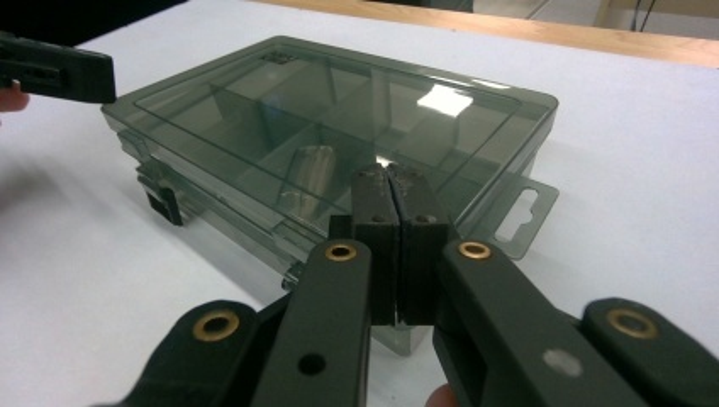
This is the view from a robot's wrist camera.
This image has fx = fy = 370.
[INFO] farthest of the surface at (27,348) and the surface at (128,183): The surface at (128,183)
[INFO] the surface at (397,102) distance from viewpoint: 176 millimetres
[INFO] range to the box at (256,111): 191 millimetres
[INFO] larger camera distance the surface at (277,189) or the surface at (226,226): The surface at (226,226)
[INFO] depth at the surface at (17,114): 337 millimetres
[INFO] the surface at (668,131) camera distance: 213 millimetres
